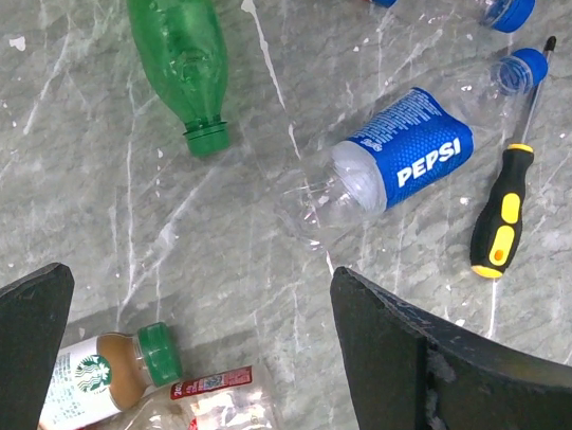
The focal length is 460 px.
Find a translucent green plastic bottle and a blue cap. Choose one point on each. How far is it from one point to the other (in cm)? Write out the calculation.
Translucent green plastic bottle: pixel (178, 36), depth ~ 29.4 cm
Blue cap: pixel (511, 10), depth ~ 33.0 cm
Difference across the image ~ 24.2 cm
Depth difference = 33.0 - 29.4 = 3.6 cm
Straight-line distance = sqrt(difference across the image**2 + depth difference**2) = sqrt(24.2**2 + 3.6**2) = 24.5 cm
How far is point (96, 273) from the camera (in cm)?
33.8
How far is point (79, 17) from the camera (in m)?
0.346
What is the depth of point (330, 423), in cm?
34.1
